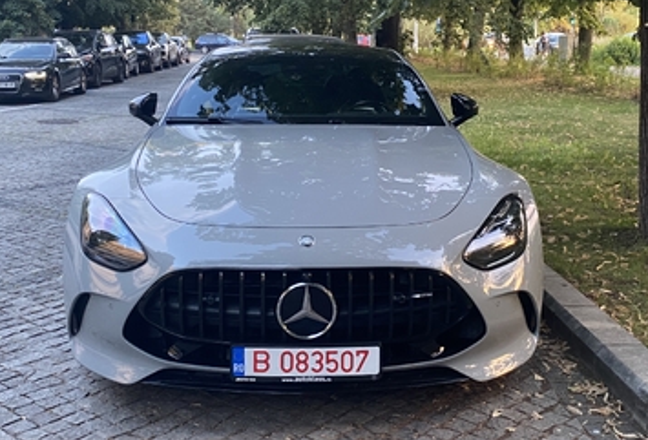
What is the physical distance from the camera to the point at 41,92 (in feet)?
64.5

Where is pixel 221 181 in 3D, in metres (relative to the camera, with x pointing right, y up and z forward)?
(-0.47, 0.18, 3.90)

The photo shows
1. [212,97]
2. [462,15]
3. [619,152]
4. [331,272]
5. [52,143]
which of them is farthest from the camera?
[462,15]

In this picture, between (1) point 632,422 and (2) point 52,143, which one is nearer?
(1) point 632,422

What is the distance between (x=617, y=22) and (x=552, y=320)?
51.2 m

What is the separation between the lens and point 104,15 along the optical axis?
35617 mm

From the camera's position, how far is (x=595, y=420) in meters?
3.72

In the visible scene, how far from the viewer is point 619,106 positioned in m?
17.1

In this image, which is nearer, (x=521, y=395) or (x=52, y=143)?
(x=521, y=395)

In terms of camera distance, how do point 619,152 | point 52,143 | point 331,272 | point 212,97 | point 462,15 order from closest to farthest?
point 331,272, point 212,97, point 619,152, point 52,143, point 462,15

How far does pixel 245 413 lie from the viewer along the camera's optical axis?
12.4ft

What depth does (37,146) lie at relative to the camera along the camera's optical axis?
40.0ft

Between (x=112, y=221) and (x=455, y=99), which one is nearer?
(x=112, y=221)

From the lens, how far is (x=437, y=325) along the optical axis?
3516 mm

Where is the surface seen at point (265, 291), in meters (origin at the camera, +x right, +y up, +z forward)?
(-0.23, -0.28, 3.38)

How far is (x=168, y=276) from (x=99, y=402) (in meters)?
0.86

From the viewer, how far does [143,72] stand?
35.9m

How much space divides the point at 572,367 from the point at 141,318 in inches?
85.0

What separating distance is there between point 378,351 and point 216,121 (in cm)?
206

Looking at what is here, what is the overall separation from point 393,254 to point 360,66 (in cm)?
237

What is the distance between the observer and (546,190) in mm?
8219

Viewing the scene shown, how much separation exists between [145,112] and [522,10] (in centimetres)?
2418

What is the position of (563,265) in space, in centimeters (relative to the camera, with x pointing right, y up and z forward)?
(158, -30, 565)
